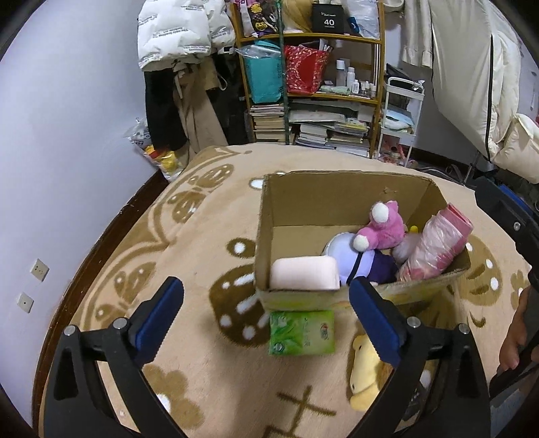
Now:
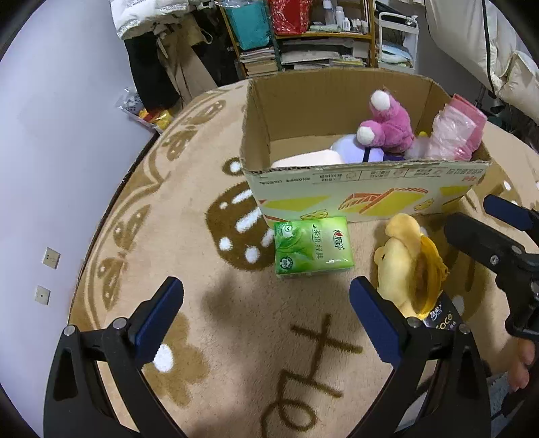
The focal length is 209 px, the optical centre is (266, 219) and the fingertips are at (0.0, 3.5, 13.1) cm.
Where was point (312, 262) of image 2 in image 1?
[300, 348]
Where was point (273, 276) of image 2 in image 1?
[266, 353]
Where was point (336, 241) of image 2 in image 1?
[322, 332]
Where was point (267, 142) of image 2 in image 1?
[271, 229]
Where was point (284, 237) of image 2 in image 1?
[279, 326]
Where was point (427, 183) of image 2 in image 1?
[407, 290]
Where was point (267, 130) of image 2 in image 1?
[272, 218]
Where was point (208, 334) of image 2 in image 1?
[205, 393]
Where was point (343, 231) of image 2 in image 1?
[329, 324]
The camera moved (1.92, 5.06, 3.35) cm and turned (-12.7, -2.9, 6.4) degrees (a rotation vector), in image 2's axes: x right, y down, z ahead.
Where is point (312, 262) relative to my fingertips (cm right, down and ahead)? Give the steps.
Match in image 1: (300, 348)
Lens distortion: too large to triangulate
Depth ≈ 18.2 cm
Right of the camera ≈ 4.2 cm
Down from the camera ≈ 3.9 cm
From the fingertips = (right, down, depth) - fingertips = (4.2, 3.9, 18.2) - (0.0, 3.5, 13.1) = (4.2, 0.4, 5.1) cm
Between the fingers? no
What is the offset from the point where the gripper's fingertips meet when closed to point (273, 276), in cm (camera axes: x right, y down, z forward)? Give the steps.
Match in image 1: (266, 353)
Lens distortion: too large to triangulate
Depth ≈ 21.1 cm
Right of the camera = (x - centre x) * depth / focal length = (273 - 266) * 21.1 / 209 = 0.7 cm
Down from the camera = (y - centre y) * depth / focal length = (276 - 219) * 21.1 / 209 = 5.8 cm
From the fingertips = (right, down, depth) - fingertips = (0.7, 5.8, 21.1) - (0.0, 3.5, 13.1) = (0.7, 2.3, 8.0) cm
Between the fingers? no
